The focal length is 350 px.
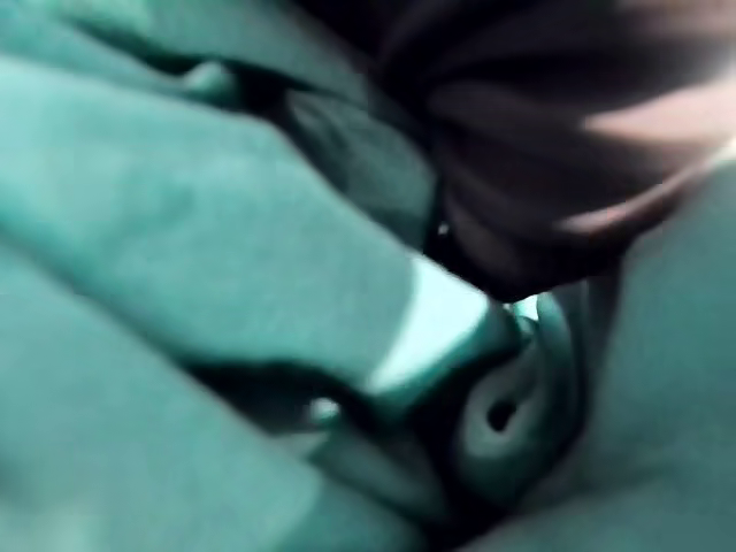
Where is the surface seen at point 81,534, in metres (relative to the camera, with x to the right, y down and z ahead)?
(-0.027, 0.022, 0.031)

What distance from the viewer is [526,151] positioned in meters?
0.064

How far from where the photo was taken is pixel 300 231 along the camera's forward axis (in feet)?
0.157

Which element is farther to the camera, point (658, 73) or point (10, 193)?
point (658, 73)

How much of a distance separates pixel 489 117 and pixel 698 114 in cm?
3.8

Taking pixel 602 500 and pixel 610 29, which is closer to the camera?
pixel 602 500

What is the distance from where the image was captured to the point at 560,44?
69 mm

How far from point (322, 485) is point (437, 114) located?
68 millimetres

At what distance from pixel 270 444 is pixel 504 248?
0.056 metres

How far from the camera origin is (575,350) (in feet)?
0.213

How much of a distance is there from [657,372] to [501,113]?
0.052 meters

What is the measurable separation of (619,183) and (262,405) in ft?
0.229

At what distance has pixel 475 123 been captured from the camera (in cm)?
6.5

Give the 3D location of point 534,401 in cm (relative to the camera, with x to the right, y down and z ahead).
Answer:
(2.9, 2.1, 6.4)

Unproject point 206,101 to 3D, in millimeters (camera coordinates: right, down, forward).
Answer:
(-29, -32, 60)

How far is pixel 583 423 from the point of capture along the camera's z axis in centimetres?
6.0

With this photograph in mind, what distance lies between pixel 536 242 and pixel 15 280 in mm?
75

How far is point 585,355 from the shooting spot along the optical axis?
0.210 ft

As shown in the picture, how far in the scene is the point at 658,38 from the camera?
0.063m

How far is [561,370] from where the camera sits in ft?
0.213

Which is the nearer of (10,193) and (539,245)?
(10,193)
